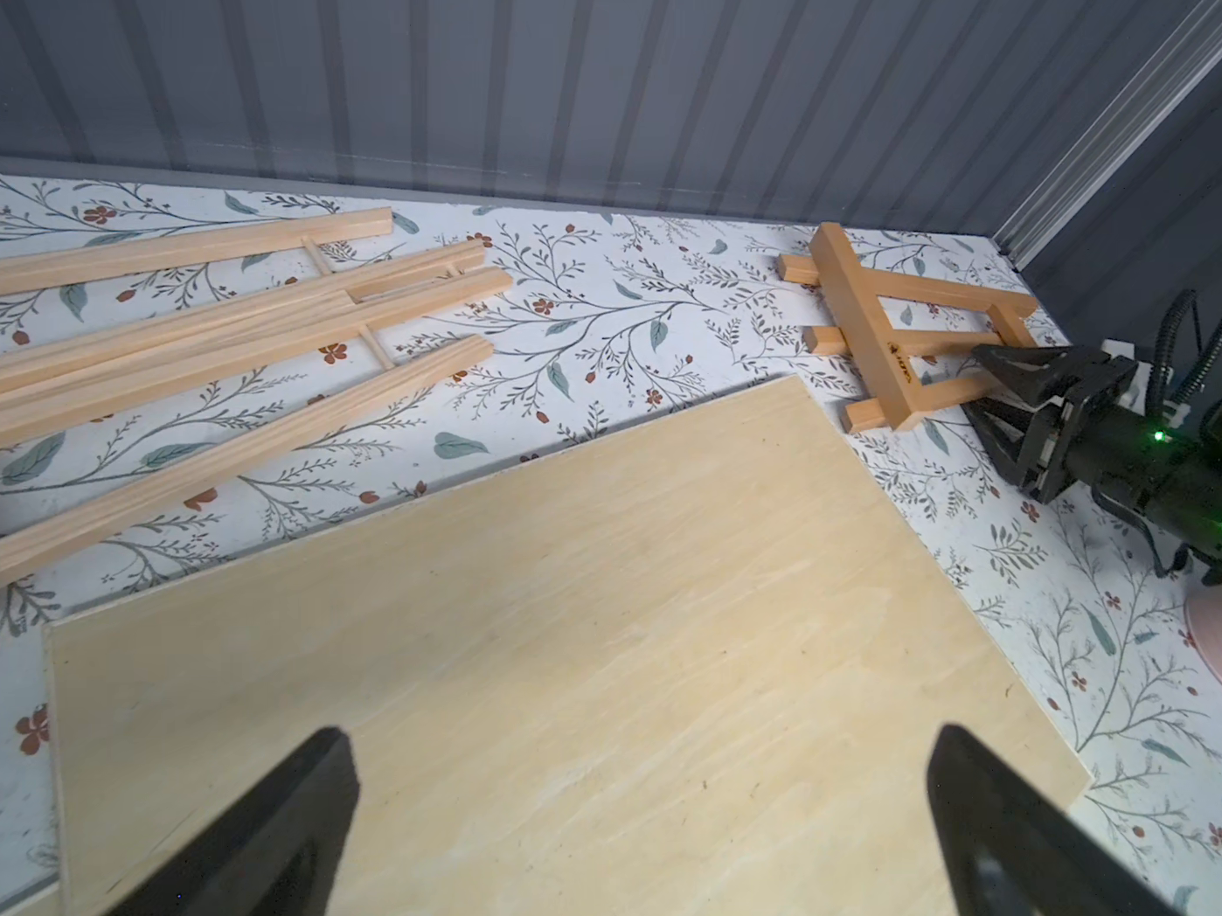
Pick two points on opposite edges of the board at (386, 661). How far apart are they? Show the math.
Actual size ≈ 49.3 cm
Edge pixels: (48, 662), (1004, 660)
Size in pixels = √((1004 - 48)² + (662 - 660)²) = 956 px
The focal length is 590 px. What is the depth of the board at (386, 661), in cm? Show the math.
Distance = focal length · actual size / size in pixels = 590 · 49.3 / 956 = 30.4 cm
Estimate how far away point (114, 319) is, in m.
0.341
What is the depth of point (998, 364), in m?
0.449
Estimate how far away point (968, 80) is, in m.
0.549
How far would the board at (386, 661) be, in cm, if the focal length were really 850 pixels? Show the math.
Distance = focal length · actual size / size in pixels = 850 · 49.3 / 956 = 43.8 cm
